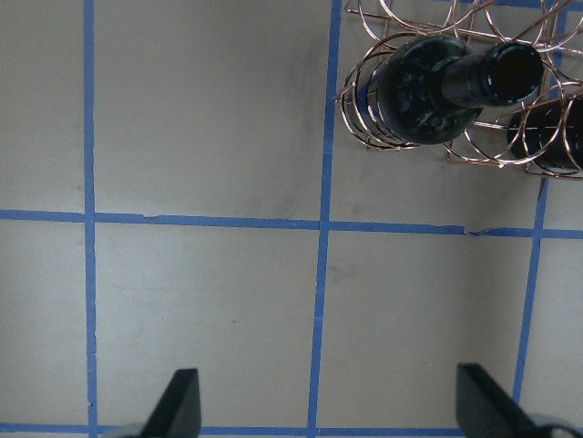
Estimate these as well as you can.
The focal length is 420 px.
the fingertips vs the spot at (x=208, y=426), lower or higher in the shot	higher
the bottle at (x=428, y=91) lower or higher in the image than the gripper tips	higher
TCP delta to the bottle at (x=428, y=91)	right: 7.0 cm, up: 12.7 cm, forward: 10.9 cm
